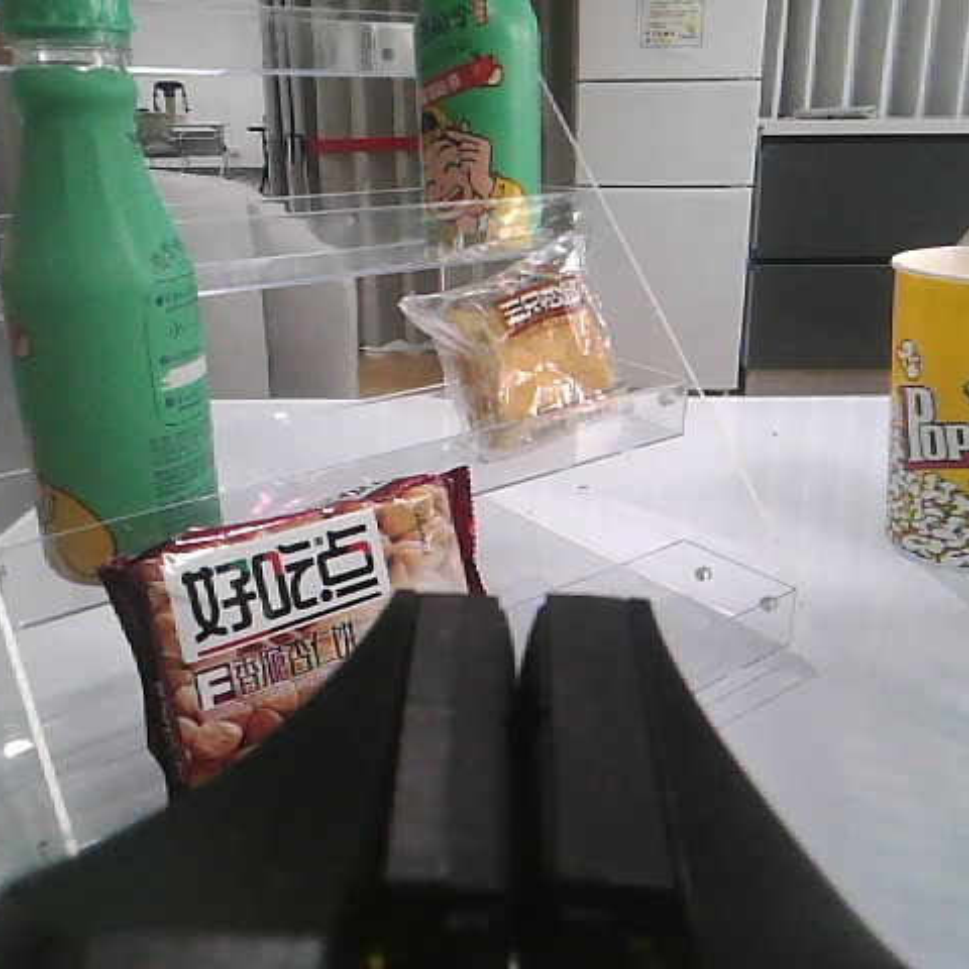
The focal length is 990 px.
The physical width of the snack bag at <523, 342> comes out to eight centimetres.
